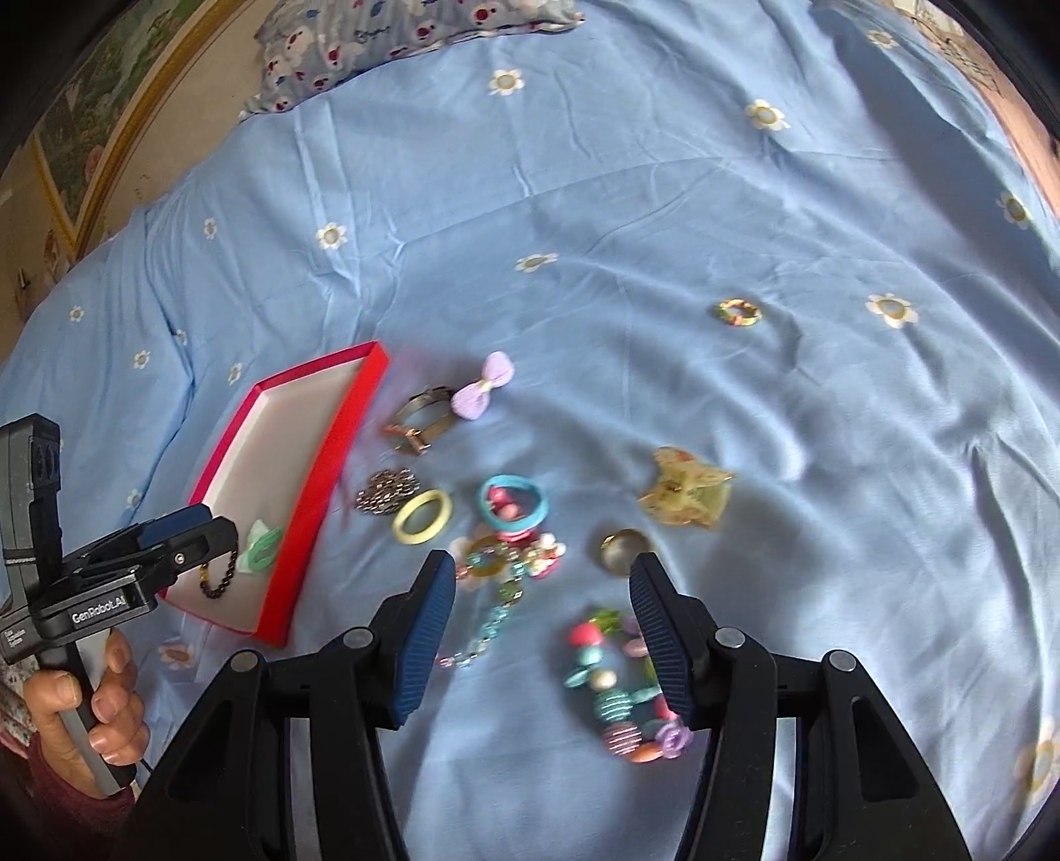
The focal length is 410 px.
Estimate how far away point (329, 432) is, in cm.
29.1
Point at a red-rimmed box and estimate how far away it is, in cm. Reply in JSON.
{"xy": [273, 467], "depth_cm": 33.7}
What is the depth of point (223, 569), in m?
0.272
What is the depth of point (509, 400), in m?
0.272
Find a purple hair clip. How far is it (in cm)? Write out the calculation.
Pixel: (472, 399)
Endpoints: (458, 415), (508, 358)
Apparent size = sqrt((508 - 458)**2 + (415 - 358)**2) = 76 px
Actual size ~ 5.0 cm
Distance from the camera = focal length * actual size / apparent size = 410 * 5.0 / 76 = 27.0 cm
